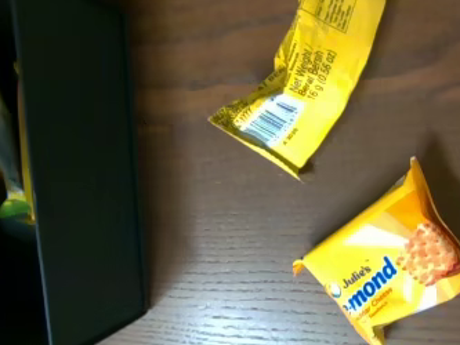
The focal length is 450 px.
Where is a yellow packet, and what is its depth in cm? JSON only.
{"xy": [279, 120], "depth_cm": 19.6}
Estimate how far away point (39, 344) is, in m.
0.226
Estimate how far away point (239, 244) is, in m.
0.251
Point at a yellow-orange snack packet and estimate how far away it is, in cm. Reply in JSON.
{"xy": [390, 267], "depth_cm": 19.6}
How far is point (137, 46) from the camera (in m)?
0.255
